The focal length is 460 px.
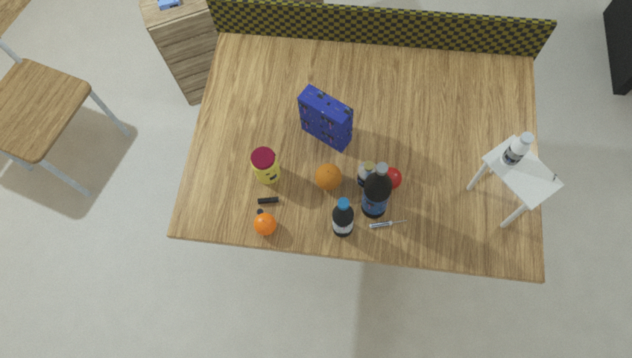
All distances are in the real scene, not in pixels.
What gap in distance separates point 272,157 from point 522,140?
67.1 centimetres

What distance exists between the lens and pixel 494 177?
4.662 feet

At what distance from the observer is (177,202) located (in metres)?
1.437

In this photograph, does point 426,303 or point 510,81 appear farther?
point 426,303

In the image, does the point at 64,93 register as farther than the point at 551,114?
No

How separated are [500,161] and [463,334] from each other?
3.670 feet

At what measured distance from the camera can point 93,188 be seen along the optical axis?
239.0cm

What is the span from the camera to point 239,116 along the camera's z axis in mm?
1545

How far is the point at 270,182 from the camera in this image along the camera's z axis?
56.22 inches

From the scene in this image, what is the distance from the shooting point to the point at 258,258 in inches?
86.99

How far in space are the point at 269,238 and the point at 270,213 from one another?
78 mm

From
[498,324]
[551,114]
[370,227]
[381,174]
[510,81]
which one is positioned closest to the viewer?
[381,174]

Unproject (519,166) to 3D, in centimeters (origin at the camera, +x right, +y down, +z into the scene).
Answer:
(53.6, -3.2, 120.7)

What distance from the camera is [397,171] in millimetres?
1382

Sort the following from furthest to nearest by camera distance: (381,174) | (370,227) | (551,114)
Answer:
(551,114), (370,227), (381,174)

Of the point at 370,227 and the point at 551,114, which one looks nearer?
the point at 370,227

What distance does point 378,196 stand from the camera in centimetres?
121.2

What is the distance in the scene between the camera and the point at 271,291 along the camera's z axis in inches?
84.49

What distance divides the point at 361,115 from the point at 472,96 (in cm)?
38.2

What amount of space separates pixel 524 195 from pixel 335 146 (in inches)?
22.55

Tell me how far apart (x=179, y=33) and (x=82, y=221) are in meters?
1.072

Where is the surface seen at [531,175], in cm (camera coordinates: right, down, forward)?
(56.3, -0.9, 119.6)

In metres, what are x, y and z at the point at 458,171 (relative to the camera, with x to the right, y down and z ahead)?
(0.448, -0.025, 1.435)
